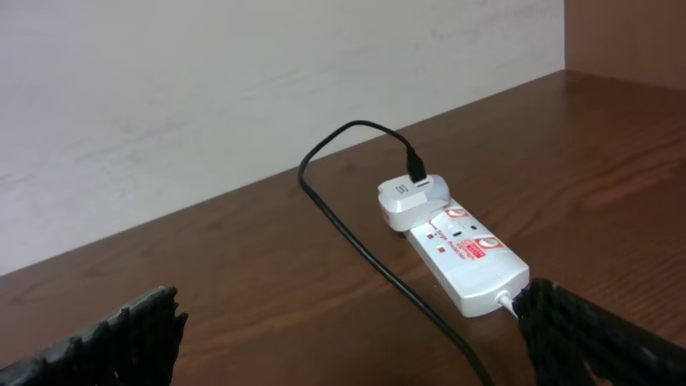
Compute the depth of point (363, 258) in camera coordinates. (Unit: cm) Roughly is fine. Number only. 37
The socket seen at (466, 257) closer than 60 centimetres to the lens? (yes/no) yes
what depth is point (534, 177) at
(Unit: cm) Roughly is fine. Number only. 41
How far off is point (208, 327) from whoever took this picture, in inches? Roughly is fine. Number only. 14
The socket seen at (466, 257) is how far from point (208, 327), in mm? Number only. 257
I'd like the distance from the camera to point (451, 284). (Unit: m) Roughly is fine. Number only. 0.28
